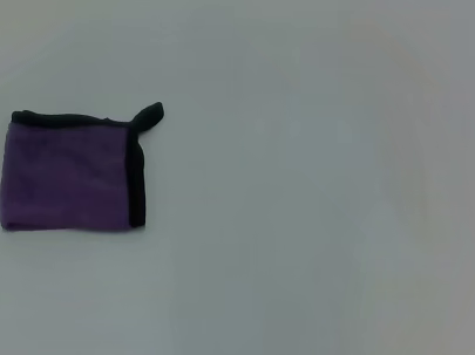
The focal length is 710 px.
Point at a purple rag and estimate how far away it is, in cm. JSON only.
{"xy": [73, 172], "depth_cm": 57.1}
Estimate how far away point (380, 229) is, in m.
0.55
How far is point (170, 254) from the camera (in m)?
0.54
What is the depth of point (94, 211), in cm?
55.3
